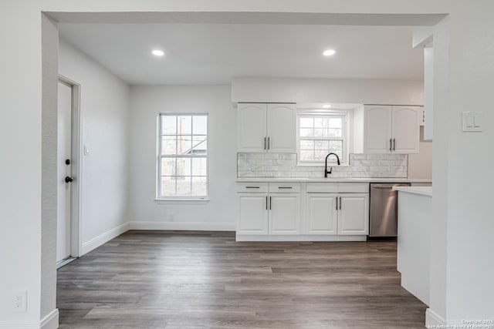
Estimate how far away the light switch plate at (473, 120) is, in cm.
161.9
